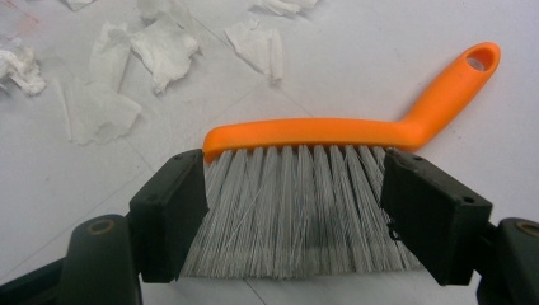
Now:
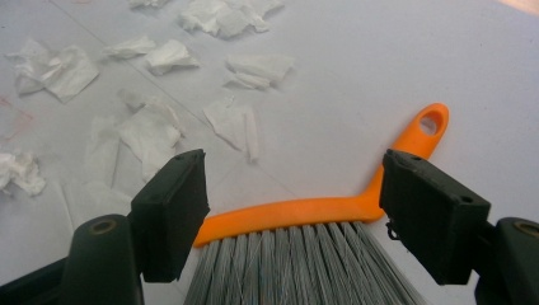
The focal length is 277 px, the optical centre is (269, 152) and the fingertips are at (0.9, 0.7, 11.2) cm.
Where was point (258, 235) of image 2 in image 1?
[278, 151]
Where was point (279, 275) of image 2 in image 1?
[299, 195]
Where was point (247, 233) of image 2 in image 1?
[265, 146]
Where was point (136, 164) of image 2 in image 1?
[146, 76]
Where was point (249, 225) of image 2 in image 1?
[269, 138]
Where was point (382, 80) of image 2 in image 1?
[423, 20]
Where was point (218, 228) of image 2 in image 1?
[233, 137]
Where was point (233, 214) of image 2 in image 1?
[251, 125]
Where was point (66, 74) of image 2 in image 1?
out of view
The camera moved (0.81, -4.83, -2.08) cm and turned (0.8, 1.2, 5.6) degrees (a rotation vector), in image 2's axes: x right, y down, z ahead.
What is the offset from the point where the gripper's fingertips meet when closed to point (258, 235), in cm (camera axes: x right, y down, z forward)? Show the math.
In image 1: (278, 151)
Lens distortion: small
With the camera's turn undone = (278, 151) rotated by (-0.8, -1.2, -5.6) degrees = (272, 154)
Parallax in y = 154 - 235 = -81 px
Pixels from centre = 154 - 152 = 2 px
Depth = (focal length · move down - pixels from centre · move ahead) / parallax = (277 · (-4.83) - 2 · (-2.08)) / (-81) = (-1337.91 - (-4.16)) / (-81) = -1333.75 / (-81) = 16.5 cm
Right of the camera = (x - centre x) · depth / focal length = (258 - 269) · 16.5 / 277 = -0.7 cm
Down from the camera = (y - centre y) · depth / focal length = (235 - 152) · 16.5 / 277 = 4.9 cm
From the fingertips = (right, down, depth) - fingertips = (-0.7, 4.9, 16.5) - (0.9, 0.7, 11.2) = (-1.6, 4.2, 5.3) cm
Between the fingers? no
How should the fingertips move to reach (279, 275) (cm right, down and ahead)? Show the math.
In image 1: (299, 195)
Lens distortion: small
With the camera's turn undone = (299, 195) rotated by (-0.8, -1.2, -5.6) degrees = (297, 196)
Parallax in y = 196 - 275 = -79 px
Pixels from centre = 196 - 152 = 44 px
Depth = (focal length · move down - pixels from centre · move ahead) / parallax = (277 · (-4.83) - 44 · (-2.08)) / (-79) = (-1337.91 - (-91.52)) / (-79) = -1246.39 / (-79) = 15.8 cm
Right of the camera = (x - centre x) · depth / focal length = (279 - 269) · 15.8 / 277 = 0.6 cm
Down from the camera = (y - centre y) · depth / focal length = (275 - 152) · 15.8 / 277 = 7.0 cm
From the fingertips = (right, down, depth) - fingertips = (0.6, 7.0, 15.8) - (0.9, 0.7, 11.2) = (-0.3, 6.3, 4.6) cm
Between the fingers? no
